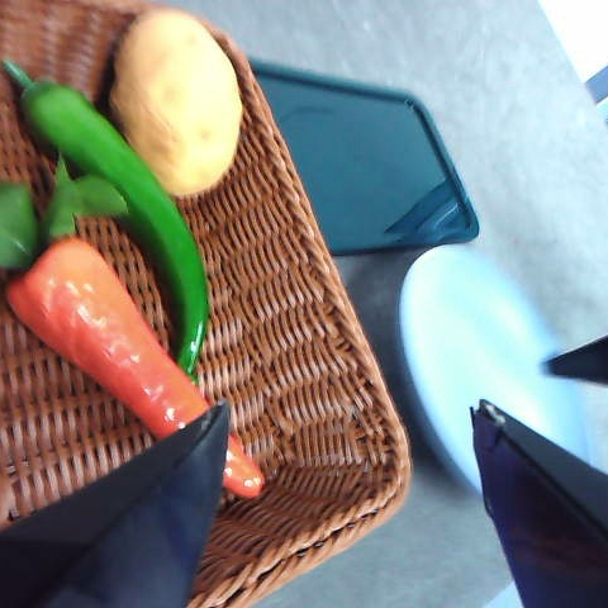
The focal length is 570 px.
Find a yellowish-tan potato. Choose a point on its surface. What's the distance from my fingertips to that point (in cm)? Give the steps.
Where the fingertips would meet: at (357, 442), depth ≈ 12.3 cm
Yellowish-tan potato: at (175, 101), depth ≈ 28.3 cm
Forward = object depth - fingertip depth = 28.3 - 12.3 = 16.0 cm
Right of the fingertips ≈ -8.8 cm
Down from the fingertips ≈ -12.9 cm
Total distance = √(forward² + right² + down²) = √(16.0² + (-8.8)² + (-12.9)²) = 22.4 cm
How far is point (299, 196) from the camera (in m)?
0.321
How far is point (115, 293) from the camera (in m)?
0.248
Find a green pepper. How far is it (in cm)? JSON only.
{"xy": [60, 114], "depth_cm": 27.1}
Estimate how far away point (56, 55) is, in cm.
29.6
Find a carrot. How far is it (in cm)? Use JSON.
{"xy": [71, 298], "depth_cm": 23.5}
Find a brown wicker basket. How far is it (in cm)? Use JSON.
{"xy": [288, 355], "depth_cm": 31.2}
